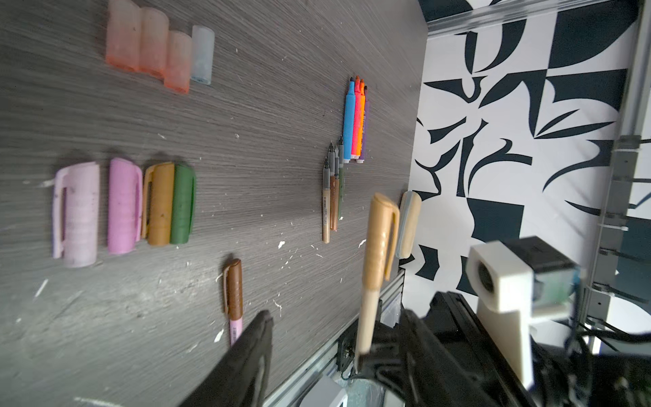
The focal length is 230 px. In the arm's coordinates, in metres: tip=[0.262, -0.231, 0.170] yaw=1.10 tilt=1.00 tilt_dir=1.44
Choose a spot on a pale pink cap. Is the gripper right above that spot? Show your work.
Pale pink cap: pixel (123, 27)
Where the gripper would land: (172, 245)
Gap right in the picture ≈ -0.013 m
Gap up in the picture ≈ 0.135 m
Picture right, in the arm's axes = (cos(yaw), sin(yaw)) = (cos(1.10), sin(1.10)) = (0.454, 0.891)
Picture up, in the arm's axes = (-sin(yaw), cos(yaw)) = (-0.891, 0.454)
Move = gap right * picture right + gap up * picture up = -0.013 * (0.454, 0.891) + 0.135 * (-0.891, 0.454) = (-0.126, 0.050) m
New position = tip + move = (0.262, -0.231) + (-0.126, 0.050) = (0.136, -0.181) m
Length of the move = sqrt((-0.126)^2 + 0.050^2) = 0.136 m
Lined up (within 0.02 m)? 0.136 >= 0.02, so no
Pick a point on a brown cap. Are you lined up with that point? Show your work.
Brown cap: pixel (231, 277)
Where the gripper would land: (172, 245)
Gap right in the picture ≈ 0.047 m
Gap up in the picture ≈ -0.048 m
Picture right, in the arm's axes = (cos(yaw), sin(yaw)) = (cos(1.10), sin(1.10)) = (0.454, 0.891)
Picture up, in the arm's axes = (-sin(yaw), cos(yaw)) = (-0.891, 0.454)
Move = gap right * picture right + gap up * picture up = 0.047 * (0.454, 0.891) + (-0.048) * (-0.891, 0.454) = (0.064, 0.020) m
New position = tip + move = (0.262, -0.231) + (0.064, 0.020) = (0.326, -0.211) m
Length of the move = sqrt(0.064^2 + 0.020^2) = 0.067 m
Lined up (within 0.02 m)? 0.067 >= 0.02, so no
